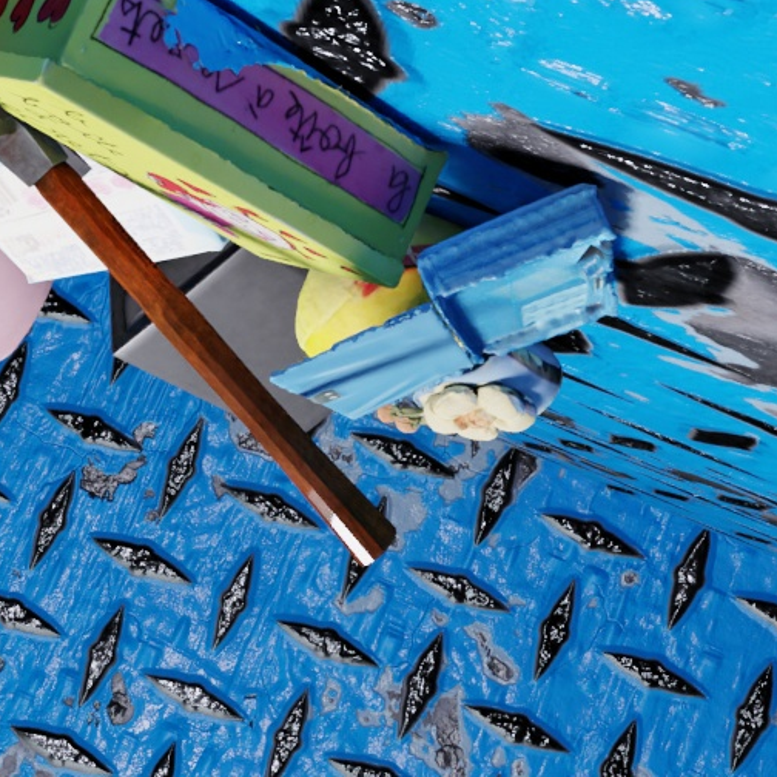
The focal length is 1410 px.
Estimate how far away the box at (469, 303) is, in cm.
74.5
